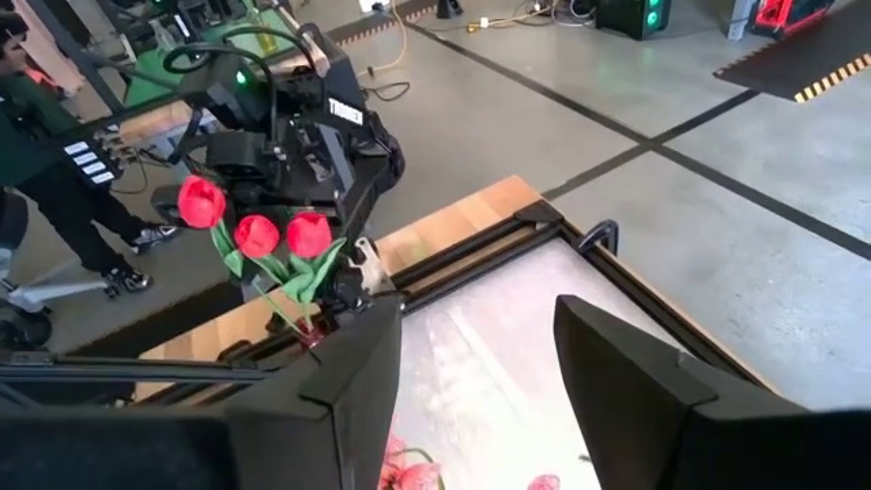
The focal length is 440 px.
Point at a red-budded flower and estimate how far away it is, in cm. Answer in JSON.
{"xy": [200, 196], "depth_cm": 35.7}
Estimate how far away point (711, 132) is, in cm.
209.9
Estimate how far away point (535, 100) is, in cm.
272.6
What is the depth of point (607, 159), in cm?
214.6
